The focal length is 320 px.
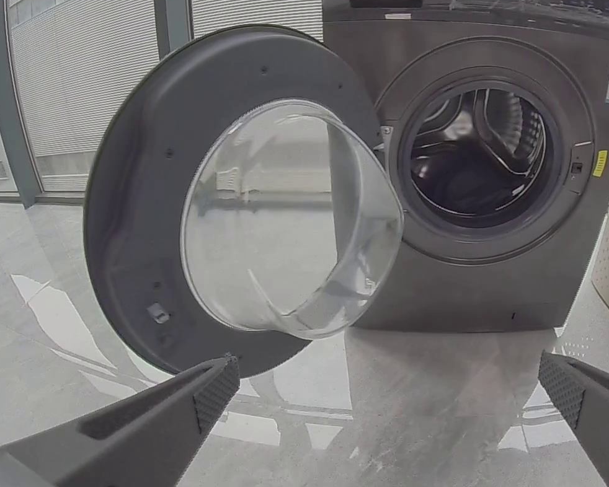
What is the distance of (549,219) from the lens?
0.53 m

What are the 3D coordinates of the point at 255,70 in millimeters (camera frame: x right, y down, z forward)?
(-55, -169, 297)

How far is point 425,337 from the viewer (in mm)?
774

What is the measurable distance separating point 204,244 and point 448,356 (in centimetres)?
64.1

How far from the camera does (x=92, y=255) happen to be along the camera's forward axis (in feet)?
0.89

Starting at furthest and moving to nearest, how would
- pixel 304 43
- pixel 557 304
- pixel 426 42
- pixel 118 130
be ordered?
1. pixel 557 304
2. pixel 426 42
3. pixel 304 43
4. pixel 118 130

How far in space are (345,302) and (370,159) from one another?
201mm

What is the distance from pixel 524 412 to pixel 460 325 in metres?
0.26

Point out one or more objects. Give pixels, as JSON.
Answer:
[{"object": "machine", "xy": [502, 132]}]

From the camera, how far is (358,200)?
1.453ft

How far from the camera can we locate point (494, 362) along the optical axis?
2.172 ft

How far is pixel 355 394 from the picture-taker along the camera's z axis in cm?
67.9

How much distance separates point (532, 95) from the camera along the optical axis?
41.6 centimetres

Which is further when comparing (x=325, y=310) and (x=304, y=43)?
(x=325, y=310)

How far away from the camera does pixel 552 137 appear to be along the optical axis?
0.44 m

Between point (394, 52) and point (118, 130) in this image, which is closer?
point (118, 130)

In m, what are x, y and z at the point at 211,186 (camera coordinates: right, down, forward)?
(-0.091, -0.053, 0.310)

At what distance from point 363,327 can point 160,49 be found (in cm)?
128.5
